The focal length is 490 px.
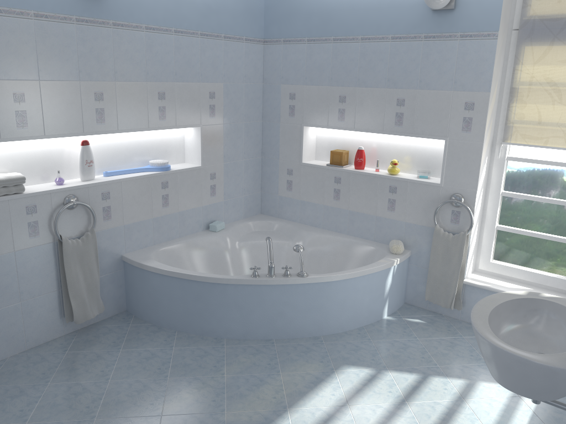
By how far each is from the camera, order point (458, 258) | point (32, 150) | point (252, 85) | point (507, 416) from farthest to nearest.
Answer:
point (252, 85), point (458, 258), point (32, 150), point (507, 416)

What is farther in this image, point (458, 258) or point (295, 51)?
point (295, 51)

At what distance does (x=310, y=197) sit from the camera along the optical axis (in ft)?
14.2

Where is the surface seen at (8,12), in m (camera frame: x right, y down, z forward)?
(-1.50, -1.09, 2.68)

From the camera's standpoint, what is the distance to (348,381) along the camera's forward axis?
9.49ft

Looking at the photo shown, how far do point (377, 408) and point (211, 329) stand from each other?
1.23 metres

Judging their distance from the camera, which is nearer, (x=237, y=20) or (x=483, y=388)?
(x=483, y=388)

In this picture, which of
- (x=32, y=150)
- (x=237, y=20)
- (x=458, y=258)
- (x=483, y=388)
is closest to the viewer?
(x=483, y=388)

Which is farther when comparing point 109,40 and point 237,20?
point 237,20

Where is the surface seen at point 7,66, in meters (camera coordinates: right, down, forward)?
(-1.53, -0.81, 2.73)

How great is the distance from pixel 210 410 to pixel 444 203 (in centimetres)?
213

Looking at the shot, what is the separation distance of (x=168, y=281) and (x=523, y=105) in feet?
8.78

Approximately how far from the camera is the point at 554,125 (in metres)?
3.20

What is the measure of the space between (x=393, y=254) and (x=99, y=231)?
2.14m

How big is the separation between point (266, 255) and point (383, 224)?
1028mm

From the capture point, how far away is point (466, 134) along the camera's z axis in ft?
11.2

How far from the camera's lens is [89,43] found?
10.1 feet

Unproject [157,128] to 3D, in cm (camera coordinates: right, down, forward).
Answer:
(-92, -61, 360)

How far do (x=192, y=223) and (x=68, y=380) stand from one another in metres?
1.58

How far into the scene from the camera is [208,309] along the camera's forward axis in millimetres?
3293

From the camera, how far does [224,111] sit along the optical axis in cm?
410

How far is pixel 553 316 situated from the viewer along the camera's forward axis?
2069 millimetres

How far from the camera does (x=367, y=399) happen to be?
274 cm
